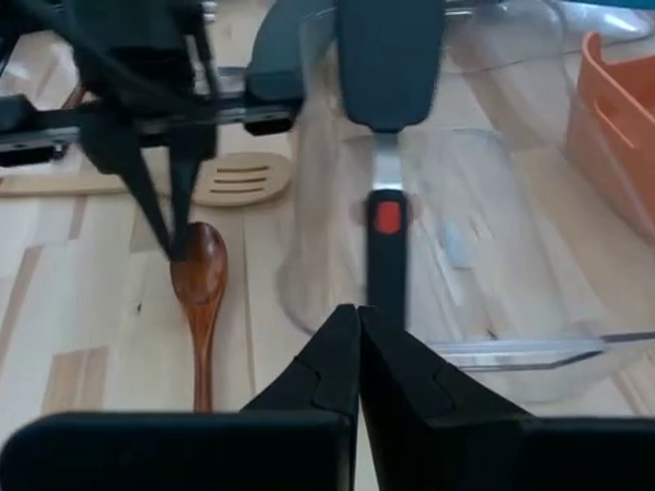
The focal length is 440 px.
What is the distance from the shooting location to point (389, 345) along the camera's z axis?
0.264 feet

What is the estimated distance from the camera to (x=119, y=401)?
0.265m

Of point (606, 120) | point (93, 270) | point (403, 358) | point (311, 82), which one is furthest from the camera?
point (311, 82)

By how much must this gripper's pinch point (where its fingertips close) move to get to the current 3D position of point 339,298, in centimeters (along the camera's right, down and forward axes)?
(0.0, 1.6, 18.7)

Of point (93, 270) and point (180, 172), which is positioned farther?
point (93, 270)

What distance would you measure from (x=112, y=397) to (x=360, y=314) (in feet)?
0.763

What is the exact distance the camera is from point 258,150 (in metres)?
0.390

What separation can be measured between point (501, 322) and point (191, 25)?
24.3 cm

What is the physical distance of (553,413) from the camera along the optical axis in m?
0.243

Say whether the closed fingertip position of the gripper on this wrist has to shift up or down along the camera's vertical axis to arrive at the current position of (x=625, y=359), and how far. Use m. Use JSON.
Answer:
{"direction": "down", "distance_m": 0.047}

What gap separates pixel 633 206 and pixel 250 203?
0.884 ft

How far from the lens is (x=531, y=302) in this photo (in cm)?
28.4

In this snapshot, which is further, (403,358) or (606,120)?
(606,120)

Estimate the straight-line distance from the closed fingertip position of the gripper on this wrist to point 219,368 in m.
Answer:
0.189

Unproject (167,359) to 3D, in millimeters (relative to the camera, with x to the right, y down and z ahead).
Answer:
(-102, 72, 279)

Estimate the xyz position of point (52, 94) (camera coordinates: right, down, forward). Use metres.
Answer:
(-0.299, -0.164, 0.473)

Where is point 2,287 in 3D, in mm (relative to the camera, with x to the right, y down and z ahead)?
(-244, 31, 324)

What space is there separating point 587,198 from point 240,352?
270 mm

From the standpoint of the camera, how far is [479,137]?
0.377 meters

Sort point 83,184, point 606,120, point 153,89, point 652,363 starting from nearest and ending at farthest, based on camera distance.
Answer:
point 153,89 → point 652,363 → point 606,120 → point 83,184

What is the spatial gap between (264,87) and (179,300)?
0.486 feet

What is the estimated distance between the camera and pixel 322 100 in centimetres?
42.6

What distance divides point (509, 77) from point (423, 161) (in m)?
0.141

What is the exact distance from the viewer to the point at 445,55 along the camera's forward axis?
0.452m

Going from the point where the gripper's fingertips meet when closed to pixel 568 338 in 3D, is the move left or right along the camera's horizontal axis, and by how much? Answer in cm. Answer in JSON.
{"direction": "right", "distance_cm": 13.6}

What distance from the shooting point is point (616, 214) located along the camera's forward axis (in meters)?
0.318

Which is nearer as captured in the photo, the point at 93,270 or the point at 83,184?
the point at 93,270
